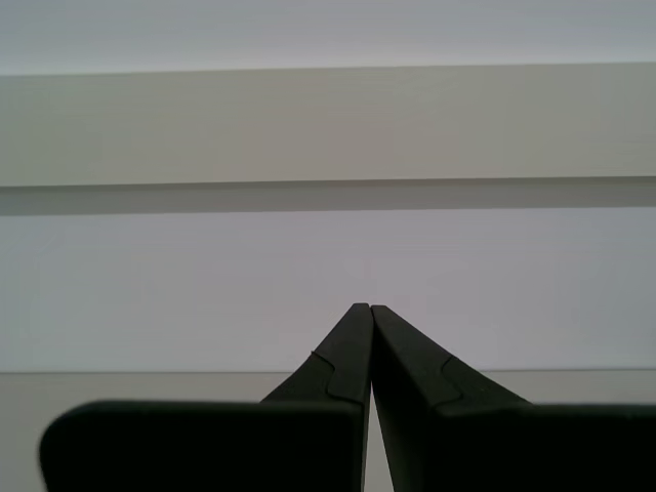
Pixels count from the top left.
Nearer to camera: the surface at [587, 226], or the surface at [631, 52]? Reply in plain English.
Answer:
The surface at [631, 52] is in front.
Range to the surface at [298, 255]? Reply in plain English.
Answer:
The surface at [298, 255] sits about 46 cm away.
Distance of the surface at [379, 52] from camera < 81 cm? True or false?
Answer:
True.
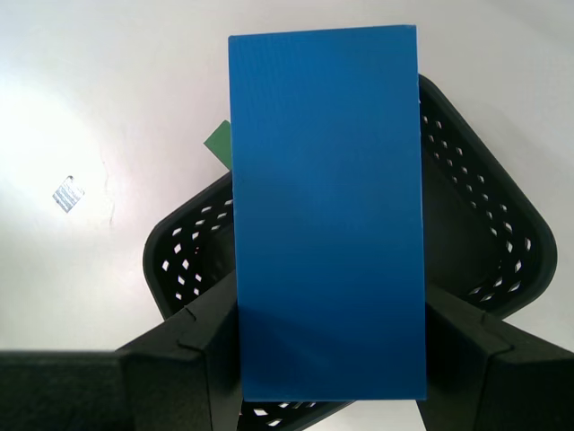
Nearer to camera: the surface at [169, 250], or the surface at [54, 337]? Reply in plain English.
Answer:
The surface at [169, 250] is in front.
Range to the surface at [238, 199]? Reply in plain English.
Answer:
The surface at [238, 199] sits about 8 cm away.
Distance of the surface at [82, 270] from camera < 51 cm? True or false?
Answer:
True.
